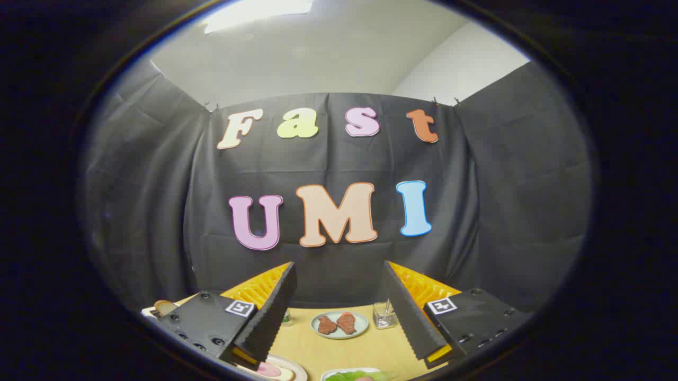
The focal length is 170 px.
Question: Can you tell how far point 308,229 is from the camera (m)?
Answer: 0.714 meters

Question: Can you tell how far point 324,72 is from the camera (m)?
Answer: 1.395 meters

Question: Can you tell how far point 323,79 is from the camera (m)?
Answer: 1.489 meters

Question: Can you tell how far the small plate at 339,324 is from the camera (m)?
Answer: 0.452 meters

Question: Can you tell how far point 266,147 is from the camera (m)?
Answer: 0.762 meters

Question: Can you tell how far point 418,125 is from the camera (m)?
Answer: 0.831 meters

